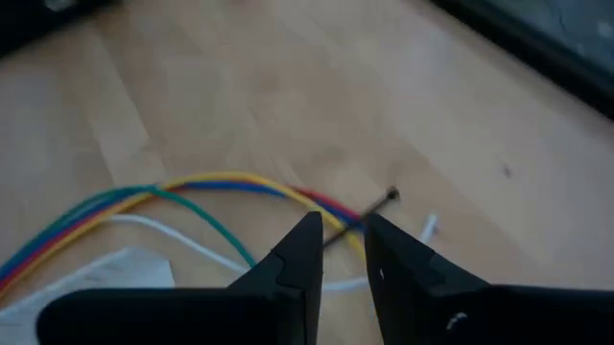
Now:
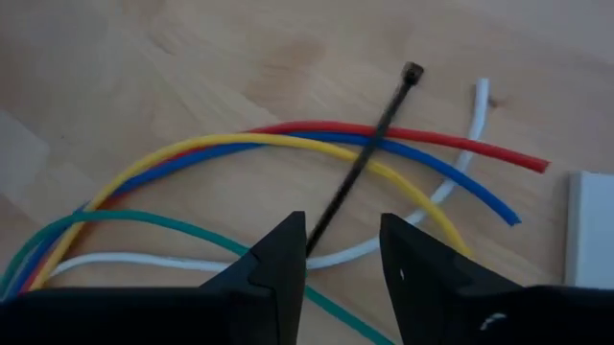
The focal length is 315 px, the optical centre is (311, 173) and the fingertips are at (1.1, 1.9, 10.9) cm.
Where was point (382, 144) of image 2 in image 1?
[359, 226]
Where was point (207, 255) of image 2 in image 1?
[230, 256]
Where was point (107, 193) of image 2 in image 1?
[178, 183]
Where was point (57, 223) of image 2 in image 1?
[128, 189]
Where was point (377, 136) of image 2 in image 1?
[358, 220]
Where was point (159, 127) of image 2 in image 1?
[230, 161]
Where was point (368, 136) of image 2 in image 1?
[353, 218]
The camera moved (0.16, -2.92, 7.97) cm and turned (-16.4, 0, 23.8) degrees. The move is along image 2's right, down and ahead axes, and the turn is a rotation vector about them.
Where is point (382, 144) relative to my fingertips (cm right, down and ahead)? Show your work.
Same point in image 1: (359, 226)
Lens distortion: small
Without the rotation = (359, 226) rotated by (16.4, 0, -23.8) degrees = (358, 114)
Shift in y = 114 − 144 = -30 px
Pixels from centre = 114 − 173 = -59 px
Depth = (focal length × move down − pixels from centre × move ahead) / shift = (315 × (-2.92) − (-59) × 7.97) / (-30) = (-919.8 − (-470.23)) / (-30) = -449.57 / (-30) = 15.0 cm
Right of the camera = (x − centre x) × depth / focal length = (382 − 311) × 15.0 / 315 = 3.4 cm
Down from the camera = (y − centre y) × depth / focal length = (144 − 173) × 15.0 / 315 = -1.4 cm
From the fingertips = (right, down, depth) − fingertips = (3.4, -1.4, 15.0) − (1.1, 1.9, 10.9) = (2.3, -3.3, 4.1) cm
Between the fingers? no
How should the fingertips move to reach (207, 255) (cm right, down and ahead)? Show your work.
Same point in image 1: (230, 256)
Lens distortion: small
Without the rotation = (230, 256) rotated by (16.4, 0, -23.8) degrees = (254, 191)
Shift in y = 191 − 255 = -64 px
Pixels from centre = 191 − 173 = 18 px
Depth = (focal length × move down − pixels from centre × move ahead) / shift = (315 × (-2.92) − 18 × 7.97) / (-64) = (-919.8 − 143.46) / (-64) = -1063.26 / (-64) = 16.6 cm
Right of the camera = (x − centre x) × depth / focal length = (207 − 311) × 16.6 / 315 = -5.5 cm
Down from the camera = (y − centre y) × depth / focal length = (255 − 173) × 16.6 / 315 = 4.3 cm
From the fingertips = (right, down, depth) − fingertips = (-5.5, 4.3, 16.6) − (1.1, 1.9, 10.9) = (-6.6, 2.4, 5.7) cm
Between the fingers? no
